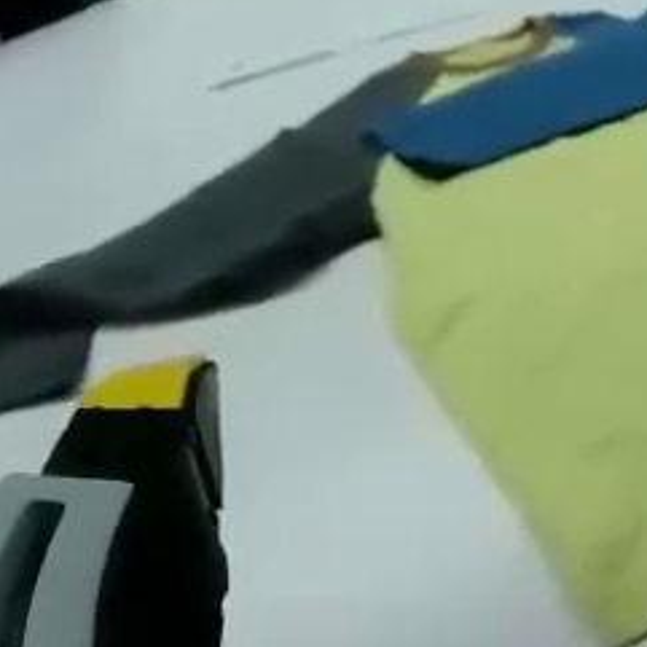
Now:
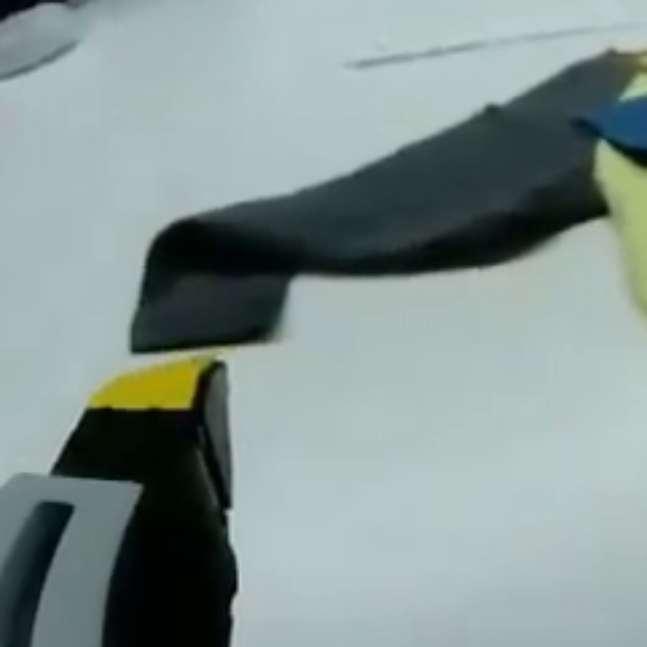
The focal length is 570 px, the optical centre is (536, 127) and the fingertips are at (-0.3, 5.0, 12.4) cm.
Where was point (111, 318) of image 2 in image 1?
out of view
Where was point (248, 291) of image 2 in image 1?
[59, 349]
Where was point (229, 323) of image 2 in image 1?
[45, 382]
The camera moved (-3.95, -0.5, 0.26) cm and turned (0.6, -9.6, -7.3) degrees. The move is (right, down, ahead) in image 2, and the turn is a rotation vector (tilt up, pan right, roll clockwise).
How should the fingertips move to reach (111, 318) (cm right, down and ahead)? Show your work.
Same point in image 1: out of view, so can't triangulate
Depth ≈ 23.2 cm
Right of the camera ≈ -23.0 cm
Down from the camera ≈ 10.3 cm
Offset = (right, down, depth) − fingertips = (-23.0, 10.3, 23.2) − (-0.3, 5.0, 12.4) = (-22.7, 5.3, 10.8) cm
Between the fingers? no
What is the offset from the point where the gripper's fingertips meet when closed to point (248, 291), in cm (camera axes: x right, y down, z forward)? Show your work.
Same point in image 1: (59, 349)
Lens distortion: too large to triangulate
Depth ≈ 26.3 cm
Right of the camera ≈ -15.1 cm
Down from the camera ≈ 8.6 cm
Offset = (right, down, depth) − fingertips = (-15.1, 8.6, 26.3) − (-0.3, 5.0, 12.4) = (-14.8, 3.6, 13.9) cm
Between the fingers? no
